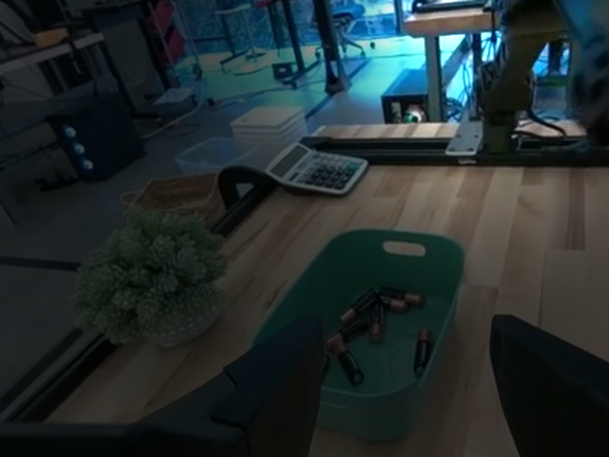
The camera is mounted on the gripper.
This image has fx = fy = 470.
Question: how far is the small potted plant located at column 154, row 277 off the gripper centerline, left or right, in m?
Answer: My estimate is 0.217 meters left.

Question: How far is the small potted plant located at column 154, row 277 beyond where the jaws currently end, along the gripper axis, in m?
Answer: 0.322 meters along the approach axis.

